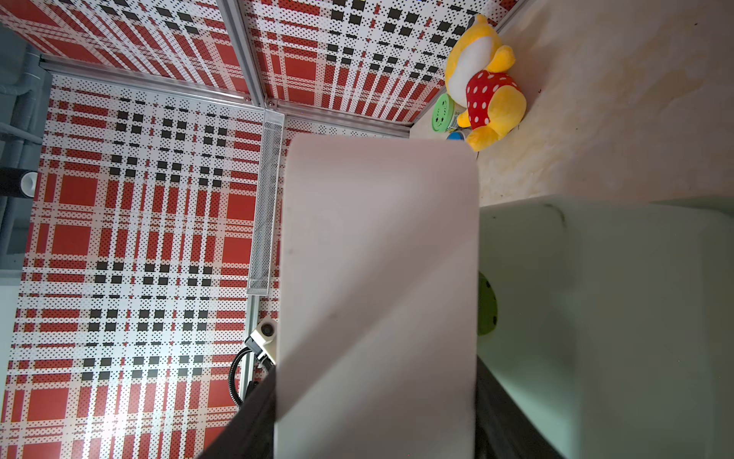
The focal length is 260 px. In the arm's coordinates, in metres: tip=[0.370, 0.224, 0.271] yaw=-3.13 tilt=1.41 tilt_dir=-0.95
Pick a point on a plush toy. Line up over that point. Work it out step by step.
Plush toy: pixel (480, 87)
Going straight down, the gripper lands at: (521, 373)
Offset right in the image ≈ -0.089 m
Offset up in the image ≈ 0.339 m
Image right, in the arm's axes = (cos(yaw), sin(yaw)) = (cos(-3.13), sin(-3.13)) = (-1.000, -0.012)
Image up, in the arm's axes = (-sin(yaw), cos(yaw)) = (0.012, -1.000)
Move = offset right * image right + offset up * image up = -0.089 * (-1.000, -0.012) + 0.339 * (0.012, -1.000) = (0.093, -0.338) m
New position = tip + move = (0.370, 0.224) + (0.093, -0.338) = (0.463, -0.114) m
Length of the move = sqrt(0.093^2 + (-0.338)^2) = 0.351 m
Already lined up (within 0.02 m)? 0.351 >= 0.02, so no
